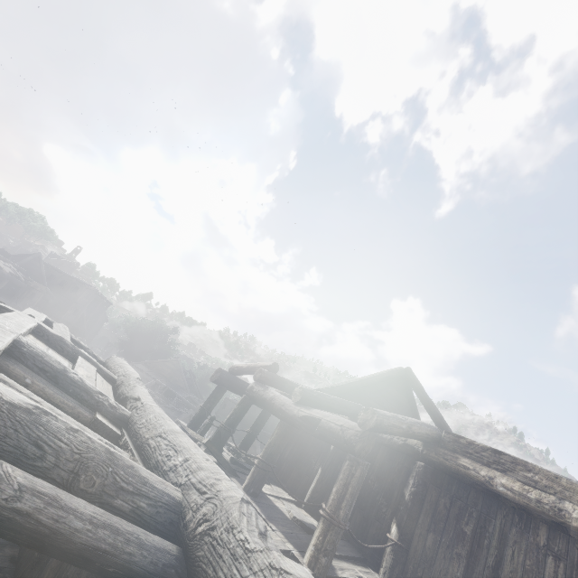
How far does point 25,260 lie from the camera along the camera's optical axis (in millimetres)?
36406

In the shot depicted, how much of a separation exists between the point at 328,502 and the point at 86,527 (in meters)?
4.53

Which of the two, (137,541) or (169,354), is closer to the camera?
(137,541)

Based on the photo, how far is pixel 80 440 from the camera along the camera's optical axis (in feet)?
6.51

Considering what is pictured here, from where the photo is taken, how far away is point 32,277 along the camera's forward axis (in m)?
37.5

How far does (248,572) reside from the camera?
1687 mm

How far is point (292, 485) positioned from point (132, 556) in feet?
25.8

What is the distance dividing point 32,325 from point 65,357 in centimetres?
103

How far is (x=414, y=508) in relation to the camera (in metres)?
5.98

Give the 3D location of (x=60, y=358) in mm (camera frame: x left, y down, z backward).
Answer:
(3918, 1202, -4965)

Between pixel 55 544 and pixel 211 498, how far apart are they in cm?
100

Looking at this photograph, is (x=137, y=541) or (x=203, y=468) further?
(x=203, y=468)

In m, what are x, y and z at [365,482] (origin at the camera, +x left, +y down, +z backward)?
(-1.85, 4.70, -7.01)

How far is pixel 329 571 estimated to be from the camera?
4844 millimetres

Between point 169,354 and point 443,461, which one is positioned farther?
point 169,354

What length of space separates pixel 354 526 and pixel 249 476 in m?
2.64

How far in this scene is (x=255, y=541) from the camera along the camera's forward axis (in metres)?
1.92

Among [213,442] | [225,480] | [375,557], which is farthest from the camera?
[213,442]

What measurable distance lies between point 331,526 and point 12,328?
5.47m

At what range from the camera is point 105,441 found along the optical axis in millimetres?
3111

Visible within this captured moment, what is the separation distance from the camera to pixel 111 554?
172cm

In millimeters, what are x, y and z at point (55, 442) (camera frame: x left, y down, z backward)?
(1492, 978, -1847)

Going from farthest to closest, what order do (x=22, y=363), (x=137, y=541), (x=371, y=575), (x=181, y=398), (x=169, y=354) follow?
(x=169, y=354)
(x=181, y=398)
(x=371, y=575)
(x=22, y=363)
(x=137, y=541)
